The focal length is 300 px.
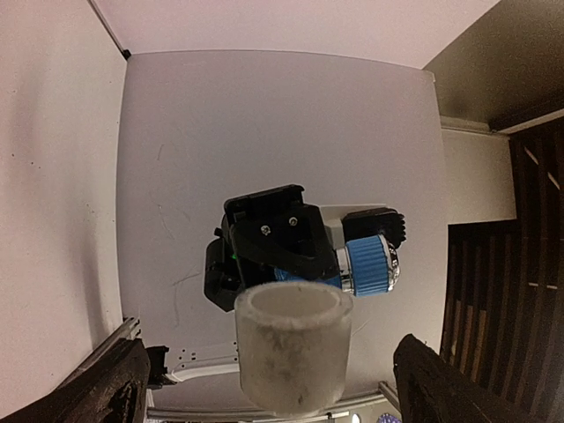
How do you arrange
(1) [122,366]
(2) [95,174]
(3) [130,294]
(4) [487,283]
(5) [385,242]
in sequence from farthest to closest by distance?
(4) [487,283], (3) [130,294], (2) [95,174], (5) [385,242], (1) [122,366]

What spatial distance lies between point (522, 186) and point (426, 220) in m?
1.20

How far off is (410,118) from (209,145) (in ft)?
2.00

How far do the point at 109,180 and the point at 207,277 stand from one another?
1.551ft

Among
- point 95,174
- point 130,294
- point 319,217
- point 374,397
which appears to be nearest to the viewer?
point 319,217

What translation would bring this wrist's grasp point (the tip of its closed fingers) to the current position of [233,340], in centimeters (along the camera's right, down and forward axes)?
(-10.8, 30.7, 64.9)

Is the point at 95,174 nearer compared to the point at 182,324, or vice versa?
the point at 95,174

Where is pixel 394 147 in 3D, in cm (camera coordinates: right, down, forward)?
(35.5, -17.4, 83.1)

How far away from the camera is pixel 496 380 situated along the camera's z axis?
1440mm

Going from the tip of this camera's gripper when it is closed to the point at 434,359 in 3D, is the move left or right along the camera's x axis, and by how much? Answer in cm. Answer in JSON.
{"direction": "right", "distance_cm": 5.0}

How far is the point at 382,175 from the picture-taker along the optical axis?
32.23 inches

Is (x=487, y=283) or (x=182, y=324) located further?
(x=487, y=283)

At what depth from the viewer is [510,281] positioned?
1.47 metres

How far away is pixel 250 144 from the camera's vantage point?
2.555 feet

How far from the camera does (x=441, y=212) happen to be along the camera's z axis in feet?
2.74

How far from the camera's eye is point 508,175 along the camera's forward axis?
139.7cm

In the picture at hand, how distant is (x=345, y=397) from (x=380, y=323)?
252 mm

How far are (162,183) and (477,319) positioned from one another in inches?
88.43

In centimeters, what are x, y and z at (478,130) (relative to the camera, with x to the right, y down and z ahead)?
(115.4, -42.5, 138.7)

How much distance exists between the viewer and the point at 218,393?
2.374ft

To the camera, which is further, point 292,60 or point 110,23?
point 292,60

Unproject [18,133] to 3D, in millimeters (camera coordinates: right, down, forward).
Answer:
(-352, -100, 300)

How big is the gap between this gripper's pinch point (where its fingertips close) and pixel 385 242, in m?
0.11

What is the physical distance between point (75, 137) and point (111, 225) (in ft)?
0.85

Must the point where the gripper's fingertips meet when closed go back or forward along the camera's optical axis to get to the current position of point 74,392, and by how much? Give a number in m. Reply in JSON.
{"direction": "back", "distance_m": 0.038}

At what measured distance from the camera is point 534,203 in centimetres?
133.4

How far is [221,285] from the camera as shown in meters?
0.31
